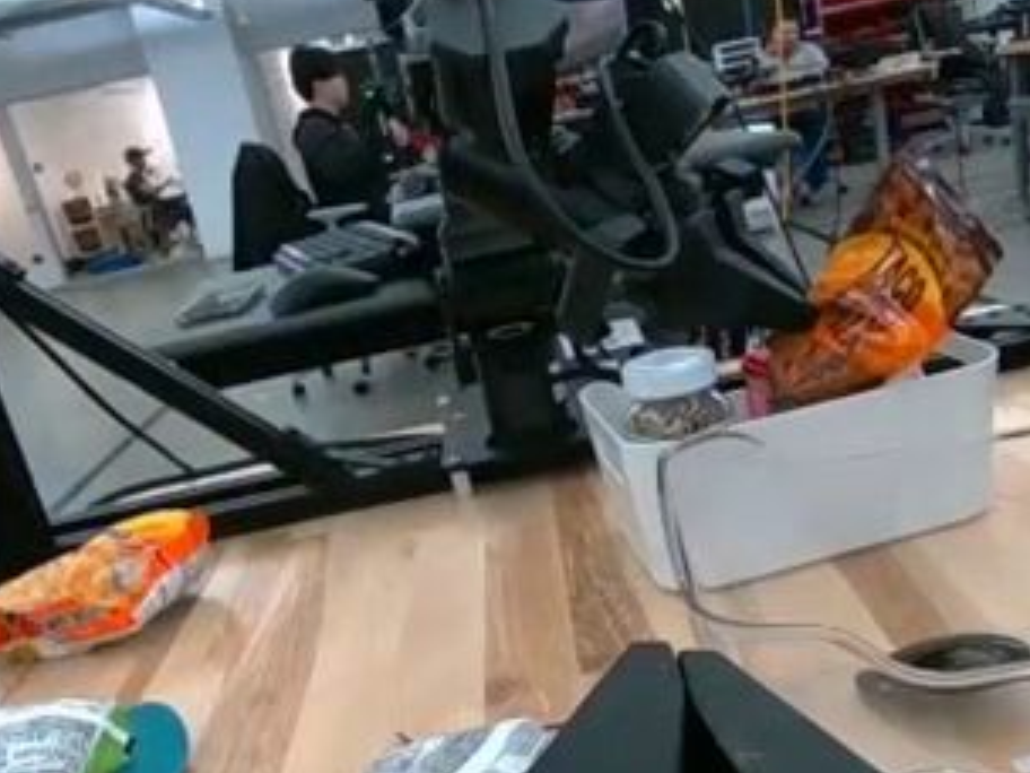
Which sits closer to the camera, the packet at pixel (83, 601) or the jar, in this frame?
A) the jar B) the packet
Answer:
A) the jar
Would you mind estimating how wide the jar is?
A) 1.6 inches B) 0.7 inches
Answer:
A) 1.6 inches
